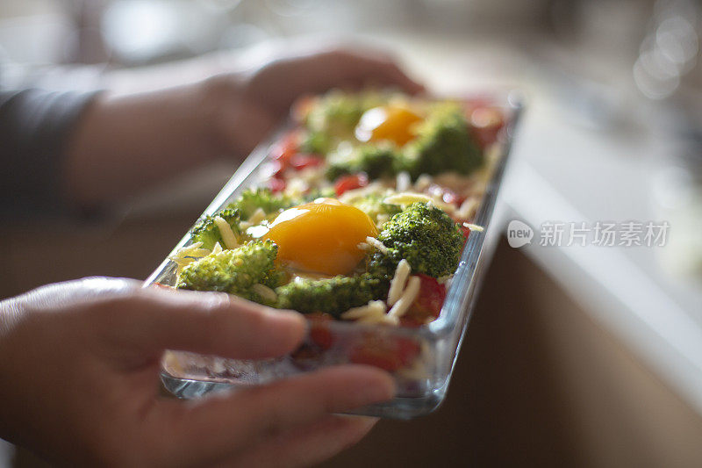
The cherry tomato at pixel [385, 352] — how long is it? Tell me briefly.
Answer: 1 inch or so.
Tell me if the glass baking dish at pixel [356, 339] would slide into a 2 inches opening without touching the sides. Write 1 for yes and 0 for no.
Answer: 0
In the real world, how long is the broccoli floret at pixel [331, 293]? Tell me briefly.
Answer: Roughly 2 inches at its longest.
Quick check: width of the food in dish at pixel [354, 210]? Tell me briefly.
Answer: The food in dish at pixel [354, 210]: about 5 inches.
